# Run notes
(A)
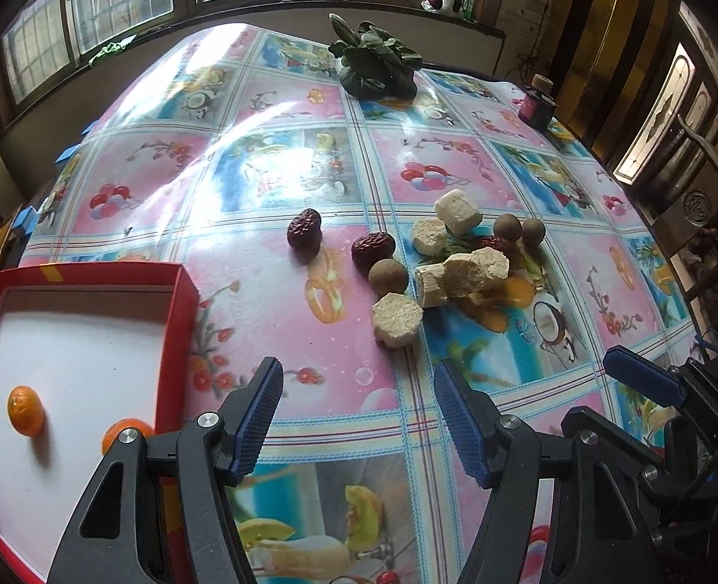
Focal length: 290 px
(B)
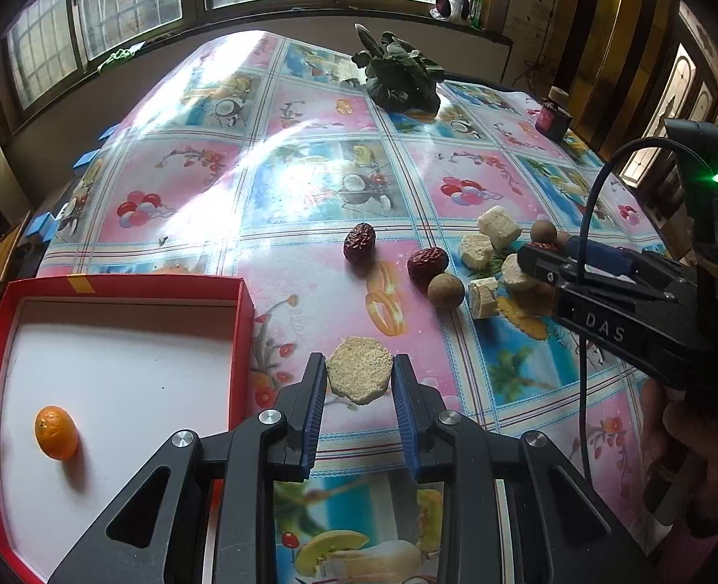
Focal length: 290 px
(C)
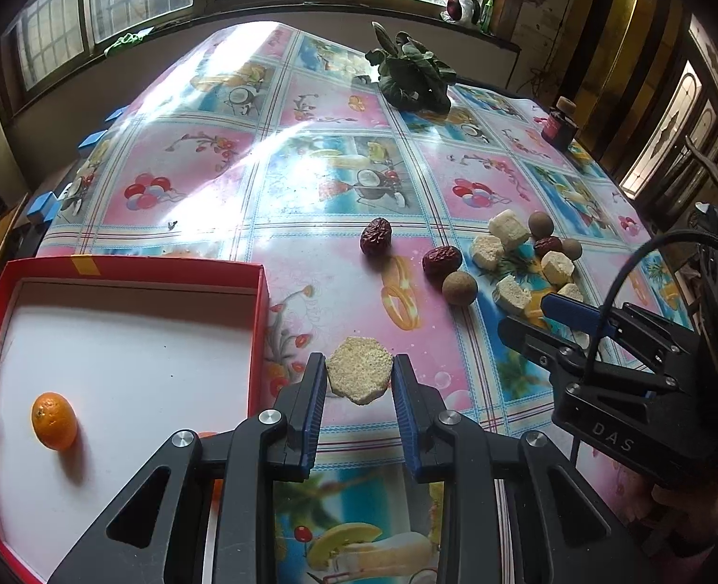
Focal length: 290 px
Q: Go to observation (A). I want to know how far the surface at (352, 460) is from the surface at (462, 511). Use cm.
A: The estimated distance from the surface at (462, 511) to the surface at (352, 460) is 6.6 centimeters.
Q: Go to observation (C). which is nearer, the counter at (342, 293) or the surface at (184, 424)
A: In the depth comparison of the counter at (342, 293) and the surface at (184, 424), the closer one is the surface at (184, 424).
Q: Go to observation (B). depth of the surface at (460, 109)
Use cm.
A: The distance from the camera to the surface at (460, 109) is 36.6 centimeters.
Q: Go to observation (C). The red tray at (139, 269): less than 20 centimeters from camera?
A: Yep.
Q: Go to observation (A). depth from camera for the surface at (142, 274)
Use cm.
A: The distance from the camera to the surface at (142, 274) is 14.0 centimeters.
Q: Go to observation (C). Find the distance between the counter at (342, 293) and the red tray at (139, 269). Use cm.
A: From the counter at (342, 293) to the red tray at (139, 269) it is 12.9 centimeters.
